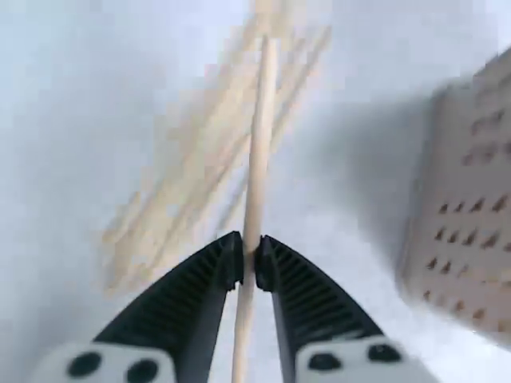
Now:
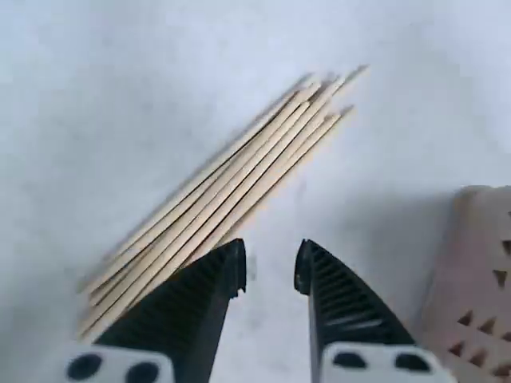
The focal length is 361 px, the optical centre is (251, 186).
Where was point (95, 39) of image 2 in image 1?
[70, 36]
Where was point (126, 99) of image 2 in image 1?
[107, 83]
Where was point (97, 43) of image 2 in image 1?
[72, 39]
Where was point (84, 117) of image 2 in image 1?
[73, 107]
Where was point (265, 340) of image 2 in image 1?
hidden
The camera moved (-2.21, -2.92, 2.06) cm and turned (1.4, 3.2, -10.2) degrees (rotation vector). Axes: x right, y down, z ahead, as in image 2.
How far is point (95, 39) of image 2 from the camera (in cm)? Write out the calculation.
Same point in image 1: (70, 36)
Lens distortion: small
With the camera's turn undone = (70, 36) rotated by (-1.4, -3.2, 10.2) degrees = (76, 10)
Parallax in y = 10 - 39 = -29 px
Pixels from centre = 10 - 186 = -176 px
Depth = (focal length × move down - pixels from centre × move ahead) / parallax = (361 × (-2.92) - (-176) × 2.06) / (-29) = (-1054.12 - (-362.56)) / (-29) = -691.56 / (-29) = 23.8 cm
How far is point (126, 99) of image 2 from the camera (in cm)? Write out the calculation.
Same point in image 1: (107, 83)
Lens distortion: small
With the camera's turn undone = (107, 83) rotated by (-1.4, -3.2, 10.2) degrees = (105, 64)
Parallax in y = 64 - 99 = -35 px
Pixels from centre = 64 - 186 = -122 px
Depth = (focal length × move down - pixels from centre × move ahead) / parallax = (361 × (-2.92) - (-122) × 2.06) / (-35) = (-1054.12 - (-251.32)) / (-35) = -802.8 / (-35) = 22.9 cm
